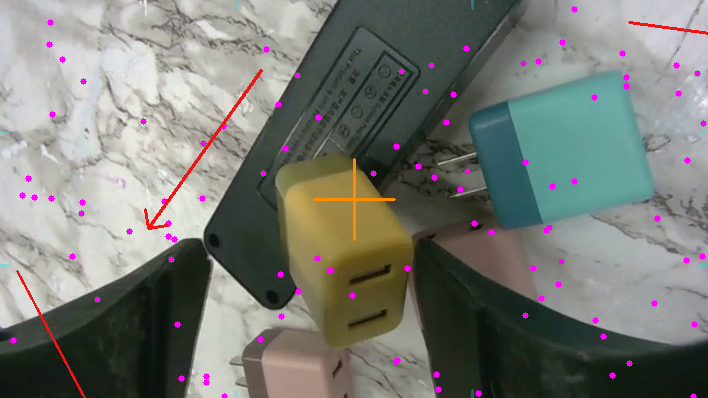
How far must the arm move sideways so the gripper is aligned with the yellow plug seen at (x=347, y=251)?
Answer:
Right: 1.1 centimetres
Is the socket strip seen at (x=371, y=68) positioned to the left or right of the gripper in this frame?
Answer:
Right
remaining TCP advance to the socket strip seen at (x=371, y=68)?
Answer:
4.5 centimetres
